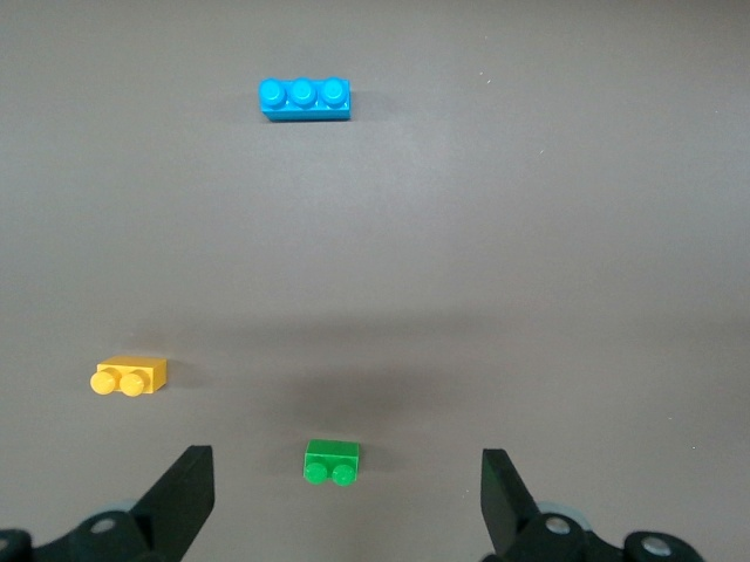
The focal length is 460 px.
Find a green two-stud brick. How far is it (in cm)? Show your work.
Location: (329, 459)
Edge pixels: (305, 461), (358, 464)
Size in pixels = sqrt((358 - 305)^2 + (464 - 461)^2) = 53 px
Real size: about 6.1 cm
Distance = focal length * real size / size in pixels = 460 * 6.1 / 53 = 52.9 cm
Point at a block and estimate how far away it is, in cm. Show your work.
Location: (302, 98)
Edge pixels: (259, 100), (349, 98)
Size in pixels = sqrt((349 - 259)^2 + (100 - 98)^2) = 90 px
Real size: about 9.2 cm
Distance = focal length * real size / size in pixels = 460 * 9.2 / 90 = 47.0 cm
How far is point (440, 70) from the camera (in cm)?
51.2
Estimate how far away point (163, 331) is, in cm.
54.1
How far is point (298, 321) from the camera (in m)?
0.545
